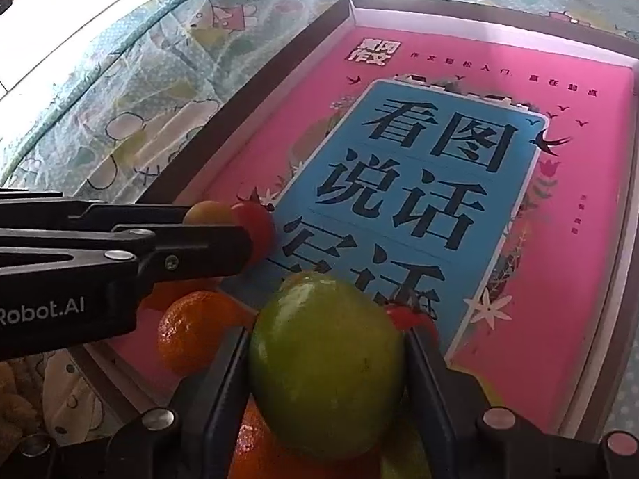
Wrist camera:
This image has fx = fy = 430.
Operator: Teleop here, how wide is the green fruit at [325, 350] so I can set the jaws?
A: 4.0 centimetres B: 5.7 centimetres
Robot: A
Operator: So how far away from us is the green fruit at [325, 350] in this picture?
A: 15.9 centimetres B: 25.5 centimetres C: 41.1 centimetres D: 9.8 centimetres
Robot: D
